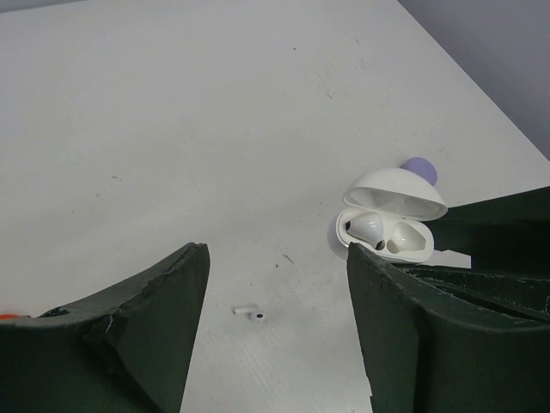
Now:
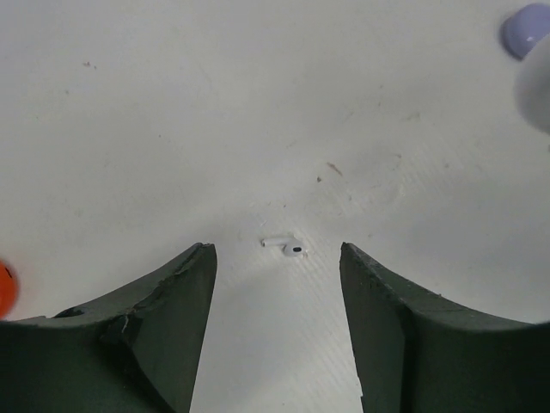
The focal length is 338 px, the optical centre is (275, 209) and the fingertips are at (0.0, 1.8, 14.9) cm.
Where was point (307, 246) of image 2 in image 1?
[267, 314]
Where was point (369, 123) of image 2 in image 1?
[312, 228]
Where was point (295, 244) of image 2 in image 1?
[258, 312]
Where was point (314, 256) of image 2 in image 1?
[271, 323]
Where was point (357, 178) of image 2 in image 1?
[304, 266]
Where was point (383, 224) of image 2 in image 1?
[323, 300]
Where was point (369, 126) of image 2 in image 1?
[313, 230]
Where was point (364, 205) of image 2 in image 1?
[309, 286]
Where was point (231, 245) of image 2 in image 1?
[209, 313]
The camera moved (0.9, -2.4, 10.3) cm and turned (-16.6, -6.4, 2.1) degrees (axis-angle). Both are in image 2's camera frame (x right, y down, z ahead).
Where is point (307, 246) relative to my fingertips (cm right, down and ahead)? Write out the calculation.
Same point in image 1: (267, 314)
Lens distortion: small
Corrected for the turn = (267, 314) rotated by (16.6, 6.4, -2.1) degrees = (307, 213)
Disparity in y = 213 − 246 = -33 px
Pixels from centre = 213 − 209 = 4 px
Depth = (focal length × move down − pixels from centre × move ahead) ÷ disparity = (338 × (-2.4) − 4 × 10.3) ÷ (-33) = (-811.2 − 41.2) ÷ (-33) = -852.4 ÷ (-33) = 25.8 cm
Right of the camera = (x − centre x) × depth ÷ focal length = (307 − 275) × 25.8 ÷ 338 = 2.4 cm
Down from the camera = (y − centre y) × depth ÷ focal length = (246 − 209) × 25.8 ÷ 338 = 2.8 cm
From the fingertips = (right, down, depth) − fingertips = (2.4, 2.8, 25.8) − (0.0, 1.8, 14.9) = (2.4, 1.0, 10.9) cm
Would the fingertips close on that exact spot? no
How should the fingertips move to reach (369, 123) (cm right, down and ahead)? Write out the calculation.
Same point in image 1: (312, 228)
Lens distortion: small
Corrected for the turn = (312, 228) rotated by (16.6, 6.4, -2.1) degrees = (352, 126)
Disparity in x = 352 − 369 = -17 px
Pixels from centre = 352 − 275 = 77 px
Depth = (focal length × move right − pixels from centre × move ahead) ÷ disparity = (338 × 0.9 − 77 × 10.3) ÷ (-17) = (304.2 − 793.1) ÷ (-17) = -488.9 ÷ (-17) = 28.8 cm
Right of the camera = (x − centre x) × depth ÷ focal length = (369 − 275) × 28.8 ÷ 338 = 8.0 cm
Down from the camera = (y − centre y) × depth ÷ focal length = (123 − 209) × 28.8 ÷ 338 = -7.3 cm
From the fingertips = (right, down, depth) − fingertips = (8.0, -7.3, 28.8) − (0.0, 1.8, 14.9) = (8.0, -9.1, 13.9) cm
Would the fingertips close on that exact spot? no
